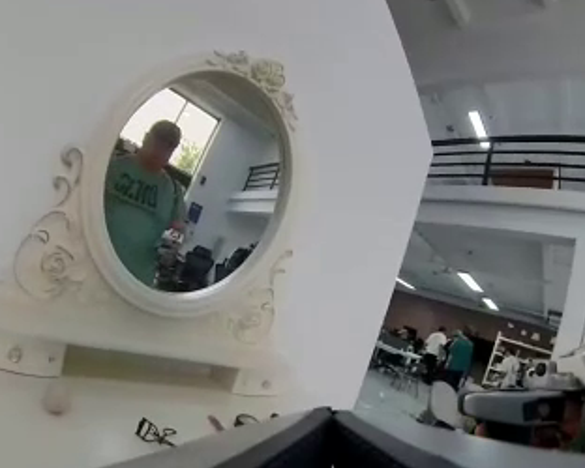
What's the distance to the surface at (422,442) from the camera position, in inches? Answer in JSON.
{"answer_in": 2.7}

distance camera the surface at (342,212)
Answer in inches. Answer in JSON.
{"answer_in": 40.6}

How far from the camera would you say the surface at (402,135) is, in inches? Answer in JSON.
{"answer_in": 50.2}

